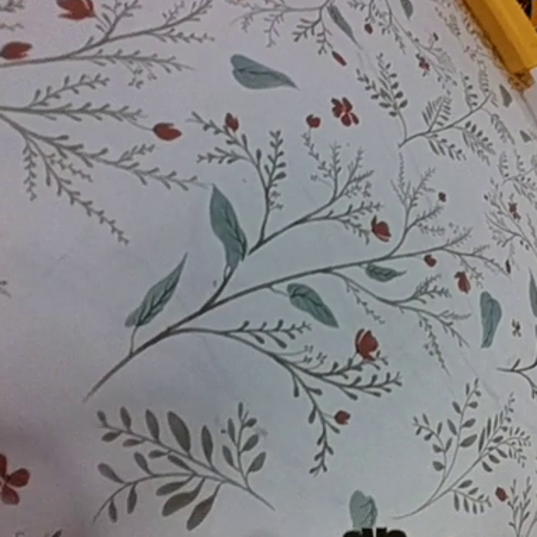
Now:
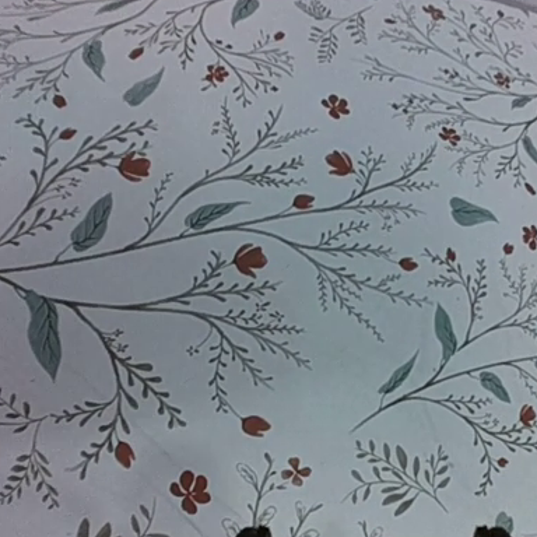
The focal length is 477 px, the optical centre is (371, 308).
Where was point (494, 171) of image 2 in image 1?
[291, 33]
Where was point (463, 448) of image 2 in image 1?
[278, 403]
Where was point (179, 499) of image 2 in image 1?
out of view
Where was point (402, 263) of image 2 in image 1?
[157, 130]
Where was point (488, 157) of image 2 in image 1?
[284, 18]
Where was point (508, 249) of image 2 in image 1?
[313, 122]
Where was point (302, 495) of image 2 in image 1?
[24, 520]
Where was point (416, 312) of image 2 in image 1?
[179, 198]
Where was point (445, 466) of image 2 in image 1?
[254, 436]
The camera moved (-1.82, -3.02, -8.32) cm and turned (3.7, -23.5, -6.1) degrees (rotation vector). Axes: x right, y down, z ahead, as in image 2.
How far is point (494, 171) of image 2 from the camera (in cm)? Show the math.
Same point in image 1: (291, 33)
Lens distortion: too large to triangulate
Depth by eye: about 28.7 cm
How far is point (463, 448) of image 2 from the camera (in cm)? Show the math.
Same point in image 1: (278, 403)
Lens distortion: too large to triangulate
Depth by eye: about 22.6 cm
